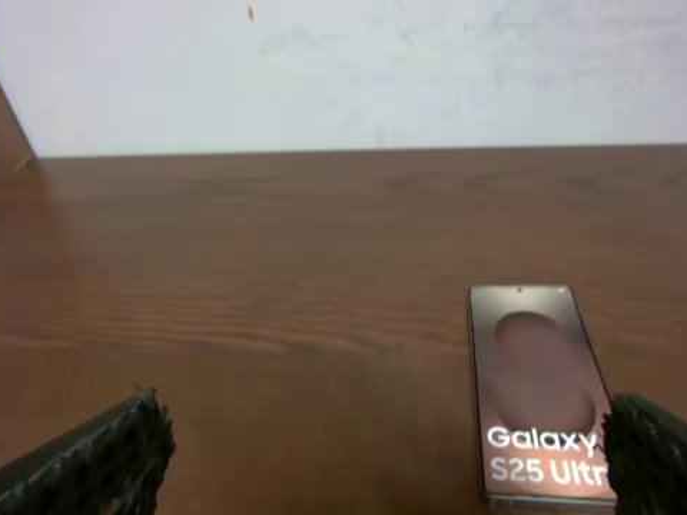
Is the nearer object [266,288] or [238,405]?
[238,405]

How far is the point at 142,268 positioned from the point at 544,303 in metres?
0.340

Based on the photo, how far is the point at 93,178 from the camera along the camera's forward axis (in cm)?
60.7

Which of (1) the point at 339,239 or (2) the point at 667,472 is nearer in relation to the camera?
(2) the point at 667,472

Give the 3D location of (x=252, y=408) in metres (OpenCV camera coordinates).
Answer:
(-0.056, 0.093, 0.291)

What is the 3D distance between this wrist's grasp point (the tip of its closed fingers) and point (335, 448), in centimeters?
18.2

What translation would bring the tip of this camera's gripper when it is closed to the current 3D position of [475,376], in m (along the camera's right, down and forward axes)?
(0.077, 0.040, 0.188)

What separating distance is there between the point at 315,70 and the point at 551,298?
1.274 feet

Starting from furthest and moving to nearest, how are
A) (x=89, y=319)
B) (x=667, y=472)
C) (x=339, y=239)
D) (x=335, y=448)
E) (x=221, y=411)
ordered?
1. (x=339, y=239)
2. (x=89, y=319)
3. (x=221, y=411)
4. (x=335, y=448)
5. (x=667, y=472)

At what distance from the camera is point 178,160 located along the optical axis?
0.628 meters

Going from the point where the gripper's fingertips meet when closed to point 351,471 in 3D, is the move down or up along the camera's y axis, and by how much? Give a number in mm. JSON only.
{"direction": "down", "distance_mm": 81}

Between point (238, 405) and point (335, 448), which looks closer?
point (335, 448)

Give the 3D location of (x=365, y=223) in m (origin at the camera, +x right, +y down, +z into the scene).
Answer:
(0.022, -0.033, 0.454)

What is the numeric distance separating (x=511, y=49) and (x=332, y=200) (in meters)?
0.267

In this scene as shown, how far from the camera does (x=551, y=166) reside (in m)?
0.520

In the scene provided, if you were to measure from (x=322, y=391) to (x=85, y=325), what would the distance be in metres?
0.204

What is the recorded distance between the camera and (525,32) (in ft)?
1.641

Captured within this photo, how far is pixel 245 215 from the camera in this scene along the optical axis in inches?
19.29

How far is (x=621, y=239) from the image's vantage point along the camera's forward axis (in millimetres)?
393

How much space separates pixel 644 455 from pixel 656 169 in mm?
523

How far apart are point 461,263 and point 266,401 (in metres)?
0.194

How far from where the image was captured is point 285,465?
25.7cm

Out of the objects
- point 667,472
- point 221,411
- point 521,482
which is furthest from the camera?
point 221,411

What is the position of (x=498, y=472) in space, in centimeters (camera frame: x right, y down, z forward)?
(7.9, 10.9, 23.0)

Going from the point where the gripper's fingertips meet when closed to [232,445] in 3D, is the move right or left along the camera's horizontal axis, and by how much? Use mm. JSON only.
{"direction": "left", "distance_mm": 69}

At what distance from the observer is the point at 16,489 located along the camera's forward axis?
0.064m

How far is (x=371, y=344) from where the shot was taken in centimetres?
32.4
